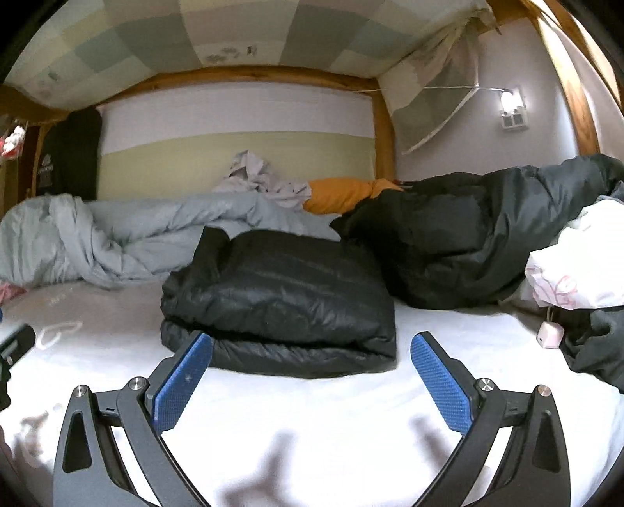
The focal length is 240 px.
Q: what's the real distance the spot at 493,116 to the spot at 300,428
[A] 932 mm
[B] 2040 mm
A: A
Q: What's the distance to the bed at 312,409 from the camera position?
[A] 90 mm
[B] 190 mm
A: B
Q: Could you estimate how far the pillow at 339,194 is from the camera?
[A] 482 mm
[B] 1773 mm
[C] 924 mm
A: C
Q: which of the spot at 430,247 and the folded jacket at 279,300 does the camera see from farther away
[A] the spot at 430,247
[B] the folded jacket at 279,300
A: A
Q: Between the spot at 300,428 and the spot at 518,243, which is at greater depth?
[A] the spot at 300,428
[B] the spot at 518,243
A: B
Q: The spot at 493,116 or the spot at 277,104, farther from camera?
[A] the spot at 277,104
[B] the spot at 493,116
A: A
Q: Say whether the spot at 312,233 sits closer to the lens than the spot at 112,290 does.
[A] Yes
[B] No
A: B
